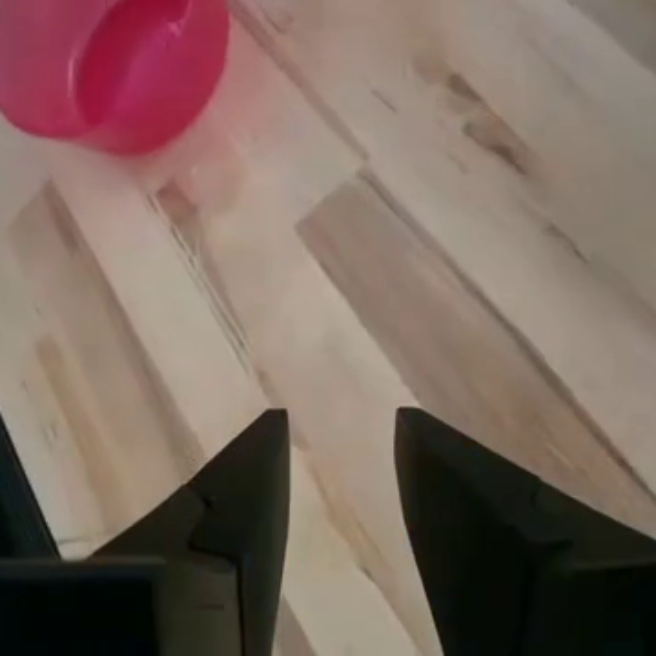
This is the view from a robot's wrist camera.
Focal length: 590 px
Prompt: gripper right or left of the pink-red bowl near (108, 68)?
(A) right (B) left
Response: A

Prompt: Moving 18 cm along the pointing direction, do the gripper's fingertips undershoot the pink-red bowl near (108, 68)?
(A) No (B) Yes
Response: B

